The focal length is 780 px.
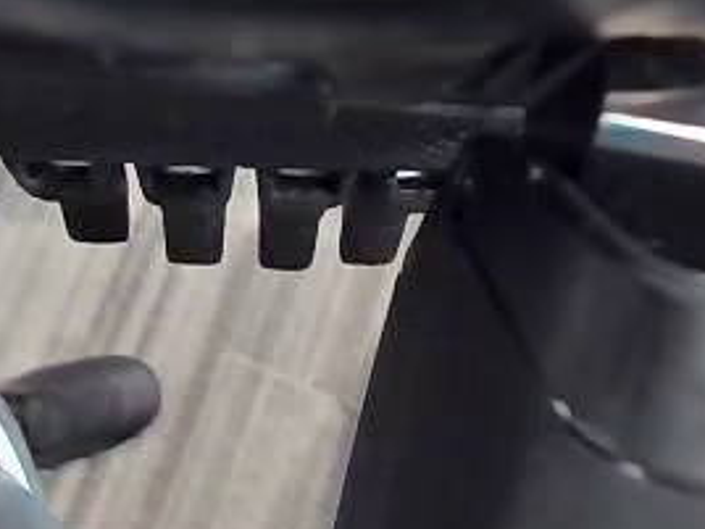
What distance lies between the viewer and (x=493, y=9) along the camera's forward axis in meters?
0.050

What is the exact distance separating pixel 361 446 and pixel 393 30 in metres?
0.038

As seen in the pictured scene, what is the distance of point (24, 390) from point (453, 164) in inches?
20.29

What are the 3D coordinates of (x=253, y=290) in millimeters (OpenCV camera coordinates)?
(-81, 23, 633)

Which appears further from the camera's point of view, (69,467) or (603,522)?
(69,467)

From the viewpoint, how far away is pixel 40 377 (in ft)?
1.747

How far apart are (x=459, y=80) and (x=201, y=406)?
0.573 metres

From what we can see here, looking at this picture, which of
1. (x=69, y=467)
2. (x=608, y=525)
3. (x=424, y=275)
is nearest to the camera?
(x=608, y=525)

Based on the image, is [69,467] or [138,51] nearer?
[138,51]

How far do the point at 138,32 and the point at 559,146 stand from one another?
29mm

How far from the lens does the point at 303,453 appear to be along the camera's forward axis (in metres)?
0.638

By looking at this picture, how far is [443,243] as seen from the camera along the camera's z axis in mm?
64

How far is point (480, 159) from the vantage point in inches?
2.55

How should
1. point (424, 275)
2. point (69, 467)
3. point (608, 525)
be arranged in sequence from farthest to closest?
point (69, 467)
point (424, 275)
point (608, 525)

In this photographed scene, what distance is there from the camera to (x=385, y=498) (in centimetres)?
6.0

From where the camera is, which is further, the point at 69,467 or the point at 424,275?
the point at 69,467

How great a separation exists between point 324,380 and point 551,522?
24.14 inches

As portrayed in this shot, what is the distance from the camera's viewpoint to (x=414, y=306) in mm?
66

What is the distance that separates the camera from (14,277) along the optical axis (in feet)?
1.797

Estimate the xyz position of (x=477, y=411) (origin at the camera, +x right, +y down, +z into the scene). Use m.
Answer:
(0.008, 0.010, 0.052)

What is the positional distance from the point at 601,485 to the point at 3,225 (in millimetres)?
571

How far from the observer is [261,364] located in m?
0.630

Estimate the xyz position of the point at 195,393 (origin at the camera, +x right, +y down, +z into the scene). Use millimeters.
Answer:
(-124, 102, 601)
